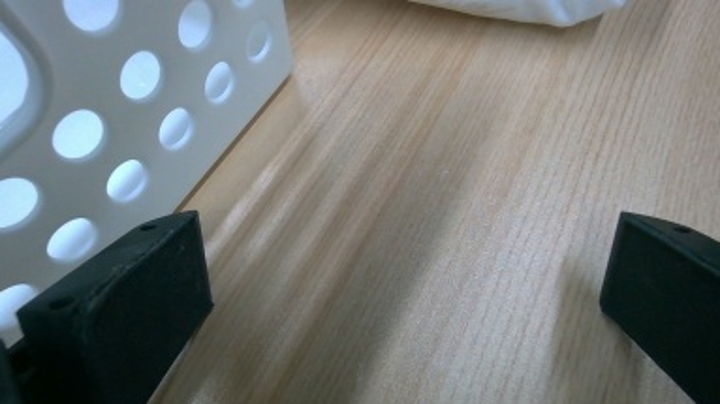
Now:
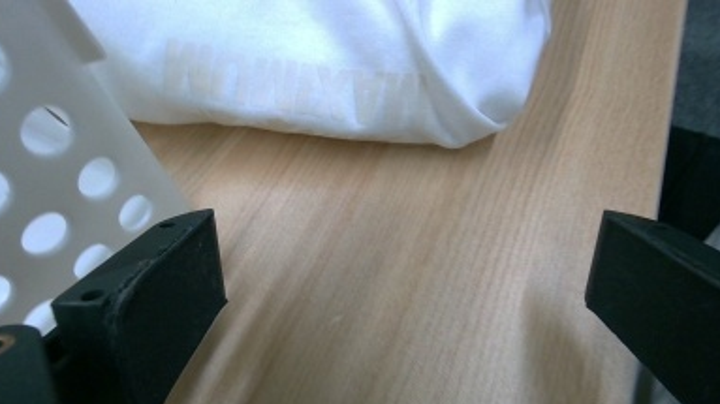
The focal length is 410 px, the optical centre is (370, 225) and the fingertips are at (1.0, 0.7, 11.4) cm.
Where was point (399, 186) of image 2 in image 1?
[503, 62]
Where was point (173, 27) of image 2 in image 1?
out of view
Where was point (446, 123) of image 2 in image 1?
out of view
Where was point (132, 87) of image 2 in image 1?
out of view
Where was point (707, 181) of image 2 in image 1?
out of view
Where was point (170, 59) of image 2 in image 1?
out of view
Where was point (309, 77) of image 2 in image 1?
out of view
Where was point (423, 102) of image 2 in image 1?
out of view
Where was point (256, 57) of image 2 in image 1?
out of view
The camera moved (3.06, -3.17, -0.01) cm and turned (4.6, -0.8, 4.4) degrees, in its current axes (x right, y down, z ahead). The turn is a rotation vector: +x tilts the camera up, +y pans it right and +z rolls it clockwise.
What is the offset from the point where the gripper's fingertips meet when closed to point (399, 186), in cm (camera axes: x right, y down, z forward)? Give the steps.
In image 1: (503, 62)
Lens distortion: small
Without the rotation = (503, 62) rotated by (-4.6, 0.8, -4.4) degrees = (494, 89)
Shift in y = 89 - 186 = -97 px
Pixels from centre = 89 - 225 = -136 px
Depth = (focal length × move down - pixels from centre × move ahead) / shift = (410 × (-3.17) - (-136) × (-0.01)) / (-97) = (-1299.7 - 1.36) / (-97) = -1301.06 / (-97) = 13.4 cm
Right of the camera = (x - centre x) × depth / focal length = (399 - 370) × 13.4 / 410 = 0.9 cm
Down from the camera = (y - centre y) × depth / focal length = (186 - 225) × 13.4 / 410 = -1.3 cm
Offset = (right, down, depth) - fingertips = (0.9, -1.3, 13.4) - (1.0, 0.7, 11.4) = (-0.1, -2.0, 2.0) cm
If I closed now, would that point be between the fingertips? no
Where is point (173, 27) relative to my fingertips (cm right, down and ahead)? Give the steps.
In image 1: out of view, so can't triangulate
Depth by eye ≈ 12.2 cm
Right of the camera = (x - centre x) × depth / focal length = (173 - 370) × 12.2 / 410 = -5.9 cm
Down from the camera = (y - centre y) × depth / focal length = (27 - 225) × 12.2 / 410 = -5.9 cm
Offset = (right, down, depth) - fingertips = (-5.9, -5.9, 12.2) - (1.0, 0.7, 11.4) = (-6.9, -6.6, 0.8) cm
If I closed now, would that point be between the fingertips? no
